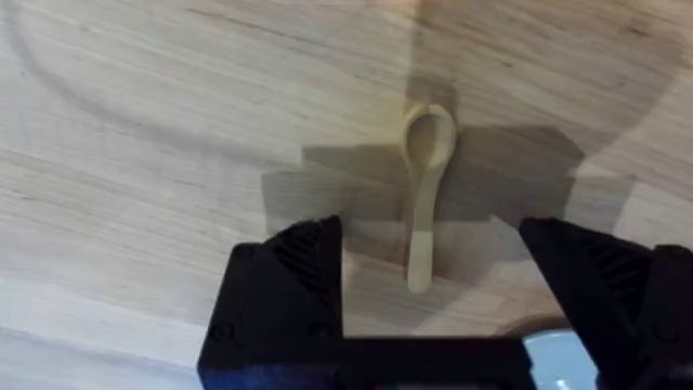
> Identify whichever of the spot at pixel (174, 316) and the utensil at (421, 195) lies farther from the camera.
It would be the spot at pixel (174, 316).
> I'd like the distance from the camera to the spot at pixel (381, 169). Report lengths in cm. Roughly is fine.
About 19 cm.
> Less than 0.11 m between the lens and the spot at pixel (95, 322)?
No.
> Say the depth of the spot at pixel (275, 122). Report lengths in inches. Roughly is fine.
Depth: 7 in.
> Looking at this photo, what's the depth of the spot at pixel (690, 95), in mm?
171 mm, roughly.
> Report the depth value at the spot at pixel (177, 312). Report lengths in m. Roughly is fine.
Its depth is about 0.25 m.
